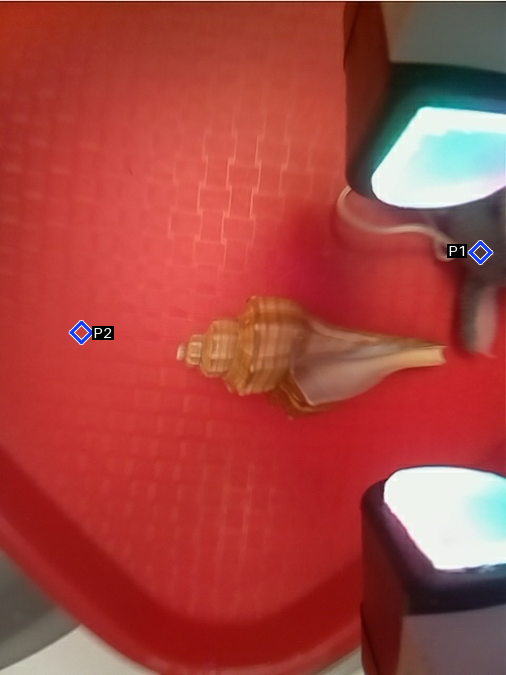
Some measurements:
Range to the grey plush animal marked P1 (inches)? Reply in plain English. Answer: From the viewpoint of this photo, the grey plush animal marked P1 is 4.1 inches away.
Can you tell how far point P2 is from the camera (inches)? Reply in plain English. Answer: The depth at point P2 is 4.5 inches.
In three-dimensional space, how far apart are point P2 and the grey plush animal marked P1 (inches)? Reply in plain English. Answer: The distance separating point P2 and the grey plush animal marked P1 is roughly 5.2 inches.
